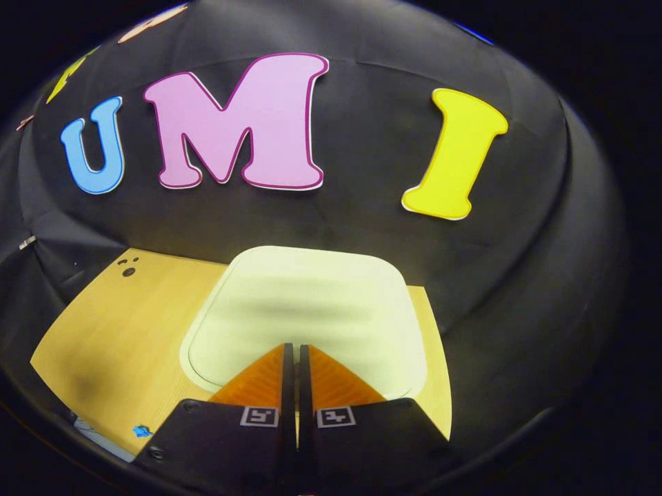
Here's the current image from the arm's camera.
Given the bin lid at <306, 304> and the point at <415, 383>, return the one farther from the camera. bin lid at <306, 304>
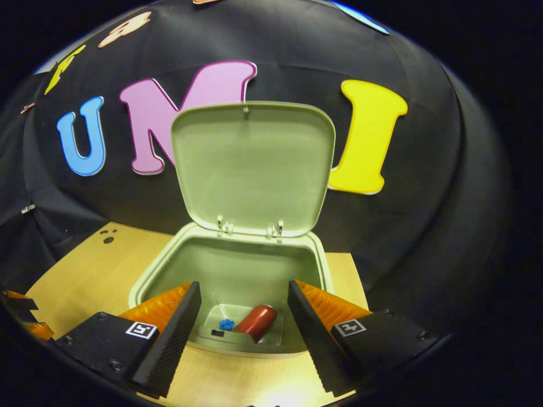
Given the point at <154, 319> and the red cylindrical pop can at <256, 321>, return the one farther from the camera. red cylindrical pop can at <256, 321>
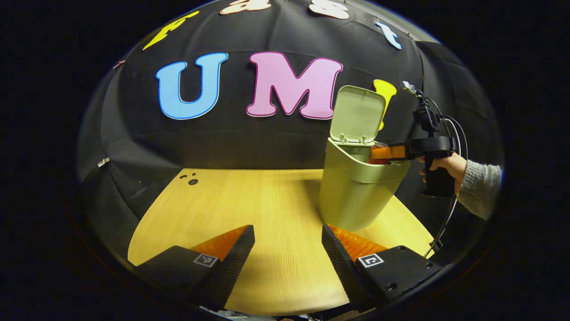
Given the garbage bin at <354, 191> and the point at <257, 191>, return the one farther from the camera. point at <257, 191>
